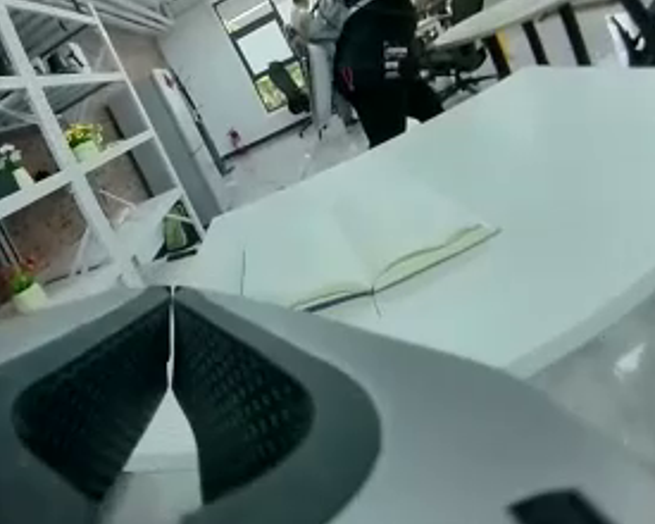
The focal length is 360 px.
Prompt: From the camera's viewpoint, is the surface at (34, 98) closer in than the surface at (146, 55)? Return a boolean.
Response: true

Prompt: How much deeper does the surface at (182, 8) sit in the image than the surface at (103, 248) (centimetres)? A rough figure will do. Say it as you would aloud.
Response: two hundred ninety-six centimetres

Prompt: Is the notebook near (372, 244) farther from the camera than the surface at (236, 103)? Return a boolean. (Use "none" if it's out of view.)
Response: false

